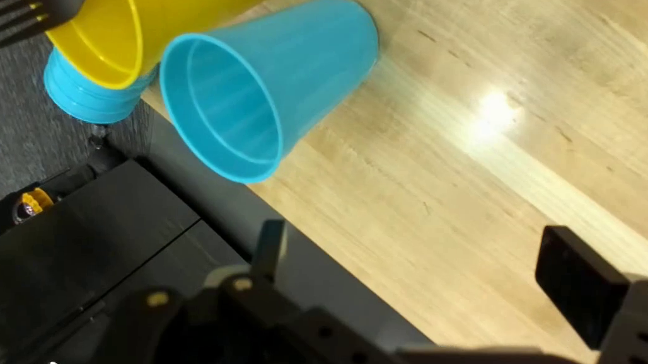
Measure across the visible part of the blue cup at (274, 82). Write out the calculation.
True size ≈ 6.3 cm
Edge pixels: (257, 18), (292, 147)
Apparent size = √((292 − 257)² + (147 − 18)²) = 134 px
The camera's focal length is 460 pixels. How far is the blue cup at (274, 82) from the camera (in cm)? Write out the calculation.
Distance = focal length × true size / apparent size = 460 × 6.3 / 134 = 21.6 cm
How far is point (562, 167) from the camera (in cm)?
26.3
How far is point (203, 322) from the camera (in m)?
0.108
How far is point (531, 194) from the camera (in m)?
0.283
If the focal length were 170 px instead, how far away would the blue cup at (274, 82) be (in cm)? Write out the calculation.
Distance = focal length × true size / apparent size = 170 × 6.3 / 134 = 8.0 cm
